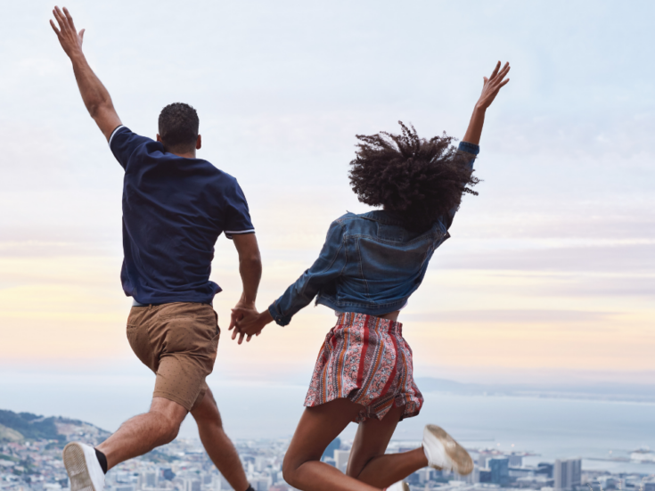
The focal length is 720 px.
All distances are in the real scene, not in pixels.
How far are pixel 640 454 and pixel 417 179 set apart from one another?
17619 millimetres

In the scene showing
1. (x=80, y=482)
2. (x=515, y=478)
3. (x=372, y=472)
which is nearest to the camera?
(x=80, y=482)

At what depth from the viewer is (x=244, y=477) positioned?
4.23 metres

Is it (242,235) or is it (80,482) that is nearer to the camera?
(80,482)

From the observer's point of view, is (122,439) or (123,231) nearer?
(122,439)

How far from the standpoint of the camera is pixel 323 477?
319cm

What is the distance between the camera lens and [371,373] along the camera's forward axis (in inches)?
128

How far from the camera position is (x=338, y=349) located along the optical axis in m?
3.32

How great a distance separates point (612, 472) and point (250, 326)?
15.0 m

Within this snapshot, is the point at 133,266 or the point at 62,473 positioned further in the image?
the point at 133,266

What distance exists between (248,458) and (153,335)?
3.26 m

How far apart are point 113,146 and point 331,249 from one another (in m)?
1.35

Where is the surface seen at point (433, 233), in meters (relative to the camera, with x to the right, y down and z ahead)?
(0.51, -0.06, 3.44)

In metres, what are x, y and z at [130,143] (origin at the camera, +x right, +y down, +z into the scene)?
(-1.03, -0.53, 3.74)

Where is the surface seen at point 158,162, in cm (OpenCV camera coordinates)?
(-86, -42, 362)

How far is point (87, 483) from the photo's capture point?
272 centimetres

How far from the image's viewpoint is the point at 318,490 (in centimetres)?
321

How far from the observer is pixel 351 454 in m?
3.60

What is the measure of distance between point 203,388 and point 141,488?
3.33 m

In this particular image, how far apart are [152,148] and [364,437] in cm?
182

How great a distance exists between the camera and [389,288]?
3370 millimetres

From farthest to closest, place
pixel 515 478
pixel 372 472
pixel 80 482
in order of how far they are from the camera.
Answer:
pixel 515 478 > pixel 372 472 > pixel 80 482

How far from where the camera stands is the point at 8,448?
18952 millimetres
